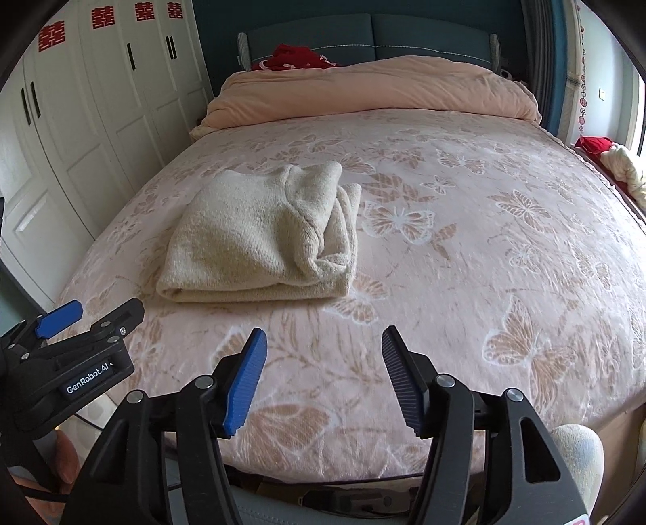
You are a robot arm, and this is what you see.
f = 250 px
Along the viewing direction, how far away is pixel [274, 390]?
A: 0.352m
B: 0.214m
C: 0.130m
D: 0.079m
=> B
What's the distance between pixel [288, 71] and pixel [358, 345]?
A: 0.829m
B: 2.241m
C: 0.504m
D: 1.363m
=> D
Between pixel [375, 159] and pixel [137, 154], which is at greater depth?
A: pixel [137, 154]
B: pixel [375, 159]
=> A
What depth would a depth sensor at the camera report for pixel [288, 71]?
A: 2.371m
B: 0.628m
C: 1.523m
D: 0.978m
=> D
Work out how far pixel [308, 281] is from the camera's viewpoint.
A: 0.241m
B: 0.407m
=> A
